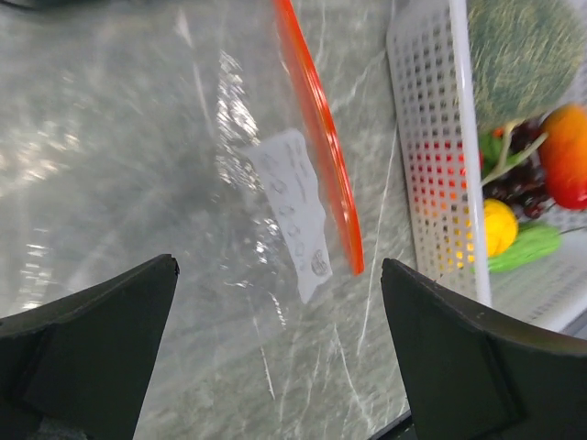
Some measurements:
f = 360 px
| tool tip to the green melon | 25 centimetres. |
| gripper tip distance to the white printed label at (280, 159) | 14 centimetres. |
